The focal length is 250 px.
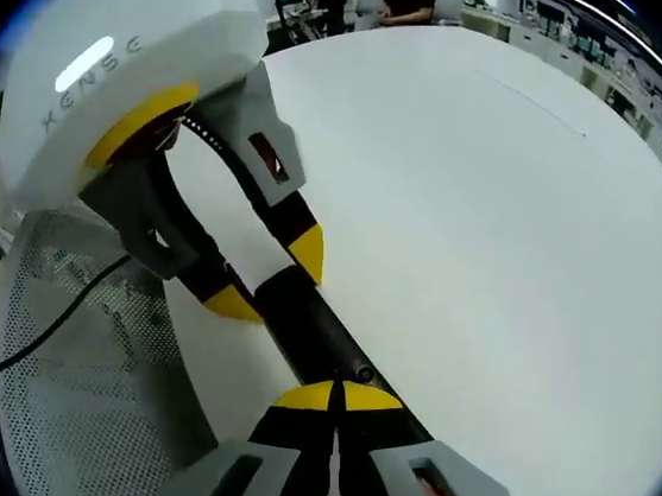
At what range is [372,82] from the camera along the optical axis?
12.44 inches

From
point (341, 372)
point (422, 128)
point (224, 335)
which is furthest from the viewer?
point (422, 128)

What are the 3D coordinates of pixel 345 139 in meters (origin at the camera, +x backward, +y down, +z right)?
(-0.243, -0.113, 0.014)

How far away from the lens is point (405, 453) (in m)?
0.047

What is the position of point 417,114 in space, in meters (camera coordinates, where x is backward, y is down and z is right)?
(-0.255, -0.160, 0.101)

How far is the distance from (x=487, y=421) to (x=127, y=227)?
0.715 ft

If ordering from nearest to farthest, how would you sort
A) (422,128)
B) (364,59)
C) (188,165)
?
(422,128)
(188,165)
(364,59)

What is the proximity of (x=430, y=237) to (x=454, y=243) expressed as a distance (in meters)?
0.018

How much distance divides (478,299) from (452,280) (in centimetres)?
2.3

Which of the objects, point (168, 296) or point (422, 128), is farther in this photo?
point (422, 128)

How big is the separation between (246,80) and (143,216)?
71 mm

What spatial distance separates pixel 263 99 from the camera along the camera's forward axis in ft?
0.283

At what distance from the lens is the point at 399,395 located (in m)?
0.123

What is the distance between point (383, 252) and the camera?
17.2 centimetres

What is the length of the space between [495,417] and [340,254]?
15.4 centimetres

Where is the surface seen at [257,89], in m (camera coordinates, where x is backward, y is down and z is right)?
(-0.082, -0.063, -0.029)

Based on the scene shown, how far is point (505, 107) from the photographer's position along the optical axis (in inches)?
10.04

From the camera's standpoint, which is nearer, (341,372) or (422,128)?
(341,372)

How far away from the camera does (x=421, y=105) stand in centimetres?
26.6

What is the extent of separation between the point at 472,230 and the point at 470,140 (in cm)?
12.2

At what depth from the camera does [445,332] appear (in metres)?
0.137

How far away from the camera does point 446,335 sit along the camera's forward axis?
0.136m

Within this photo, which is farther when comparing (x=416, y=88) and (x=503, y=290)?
(x=416, y=88)
